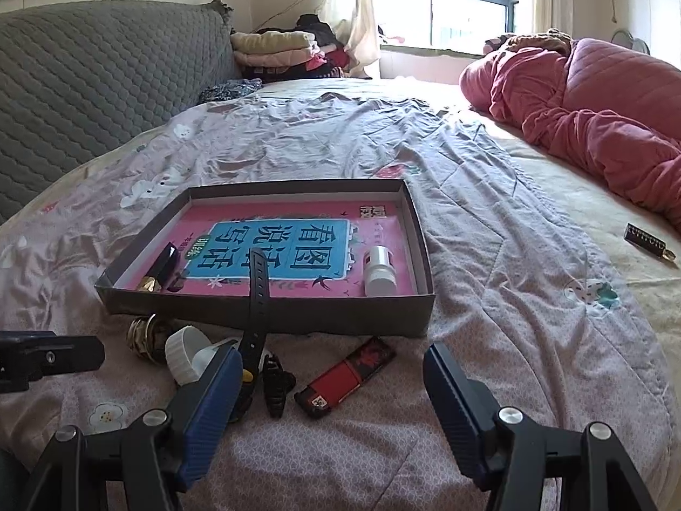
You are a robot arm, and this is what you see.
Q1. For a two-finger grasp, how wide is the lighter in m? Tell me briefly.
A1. Just about 0.024 m.

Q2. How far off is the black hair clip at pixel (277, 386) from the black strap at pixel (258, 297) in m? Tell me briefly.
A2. It comes to 0.062 m.

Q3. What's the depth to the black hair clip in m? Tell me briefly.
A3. About 0.208 m.

